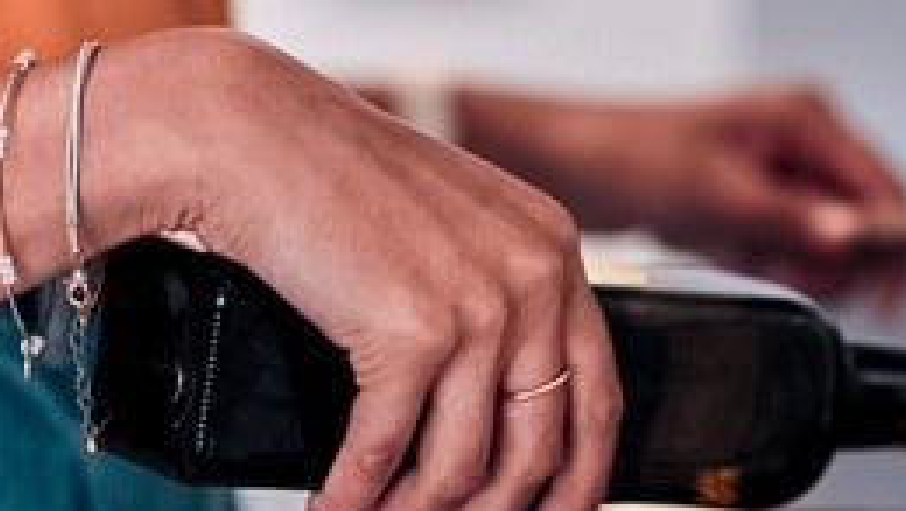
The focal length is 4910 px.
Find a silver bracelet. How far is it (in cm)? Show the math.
Location: (78, 257)
Edges: (78, 47), (85, 453)
Span in pixels = sqrt((85 - 78)**2 + (453 - 47)**2) = 406 px
True span ~ 10.7 cm
Depth = focal length * true span / span in pixels = 4910 * 10.7 / 406 = 129.4 cm
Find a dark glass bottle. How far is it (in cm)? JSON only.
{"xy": [666, 341], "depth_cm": 128.5}
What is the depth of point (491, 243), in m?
1.246
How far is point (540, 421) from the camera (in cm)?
125.5
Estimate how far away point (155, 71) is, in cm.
126.9
